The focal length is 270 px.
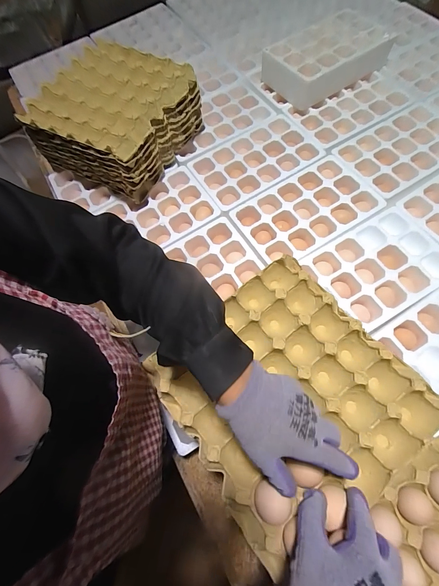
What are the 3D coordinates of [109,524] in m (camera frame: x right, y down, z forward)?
(-0.085, 0.179, 0.206)

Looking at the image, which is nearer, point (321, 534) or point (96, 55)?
point (321, 534)

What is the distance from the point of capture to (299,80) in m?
0.696

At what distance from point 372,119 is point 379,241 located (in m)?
0.370

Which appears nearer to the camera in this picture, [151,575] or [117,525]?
[117,525]

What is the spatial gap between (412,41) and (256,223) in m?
0.803

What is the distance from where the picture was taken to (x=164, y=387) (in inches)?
13.48

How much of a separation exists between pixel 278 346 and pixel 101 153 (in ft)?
1.636

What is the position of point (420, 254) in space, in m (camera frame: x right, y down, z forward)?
(0.401, -0.076, 0.533)

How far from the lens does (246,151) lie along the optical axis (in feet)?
2.248

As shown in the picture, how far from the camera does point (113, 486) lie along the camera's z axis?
21.7cm

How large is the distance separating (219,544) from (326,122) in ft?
3.040

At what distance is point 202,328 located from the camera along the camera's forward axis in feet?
0.856

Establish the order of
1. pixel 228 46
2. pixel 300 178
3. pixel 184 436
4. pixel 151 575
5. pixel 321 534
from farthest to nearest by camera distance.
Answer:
pixel 151 575 → pixel 228 46 → pixel 300 178 → pixel 184 436 → pixel 321 534

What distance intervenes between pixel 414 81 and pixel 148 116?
2.413ft

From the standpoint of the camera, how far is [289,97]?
2.486 ft

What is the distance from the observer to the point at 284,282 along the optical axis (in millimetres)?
432

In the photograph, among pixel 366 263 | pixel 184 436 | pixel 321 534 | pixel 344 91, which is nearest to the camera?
pixel 321 534

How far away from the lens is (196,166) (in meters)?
0.673

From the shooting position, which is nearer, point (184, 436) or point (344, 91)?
point (184, 436)

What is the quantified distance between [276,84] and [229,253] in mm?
534

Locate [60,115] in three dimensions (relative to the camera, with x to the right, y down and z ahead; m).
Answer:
(-0.344, -0.385, 0.580)

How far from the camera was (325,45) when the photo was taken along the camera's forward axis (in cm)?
70.8
